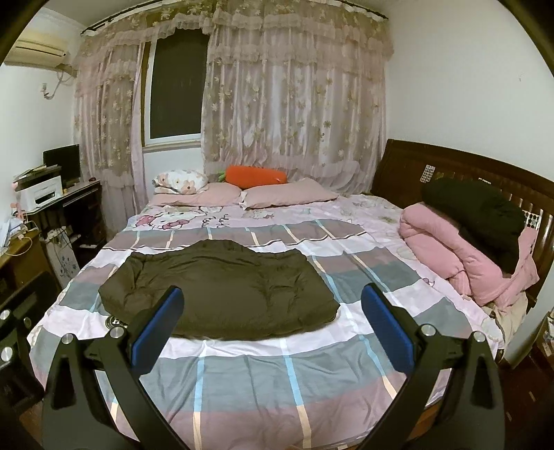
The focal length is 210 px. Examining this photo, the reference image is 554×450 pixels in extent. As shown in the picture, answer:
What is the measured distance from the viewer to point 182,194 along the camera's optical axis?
1359 mm

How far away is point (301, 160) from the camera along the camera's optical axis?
1.744 m

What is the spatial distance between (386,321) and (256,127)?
1.727 m

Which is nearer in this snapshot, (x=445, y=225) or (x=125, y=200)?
(x=445, y=225)

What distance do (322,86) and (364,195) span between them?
1.026m

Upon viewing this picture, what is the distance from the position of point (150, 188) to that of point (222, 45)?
138.6cm

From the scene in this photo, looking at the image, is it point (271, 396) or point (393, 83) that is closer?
point (271, 396)

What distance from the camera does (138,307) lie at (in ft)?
1.337

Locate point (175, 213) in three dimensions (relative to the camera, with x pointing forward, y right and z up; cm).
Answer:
(123.8, -62.3, 7.4)

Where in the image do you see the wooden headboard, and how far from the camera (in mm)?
(450,166), 1031 mm

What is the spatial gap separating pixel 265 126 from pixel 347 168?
2.652ft

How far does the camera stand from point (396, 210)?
1.417 m

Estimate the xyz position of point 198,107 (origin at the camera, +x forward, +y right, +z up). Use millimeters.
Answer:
(1537, -645, 1012)

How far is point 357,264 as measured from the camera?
0.781 metres

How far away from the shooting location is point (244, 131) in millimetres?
1578

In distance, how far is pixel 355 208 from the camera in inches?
55.92

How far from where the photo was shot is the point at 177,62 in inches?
52.14

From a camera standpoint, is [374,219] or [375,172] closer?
[374,219]
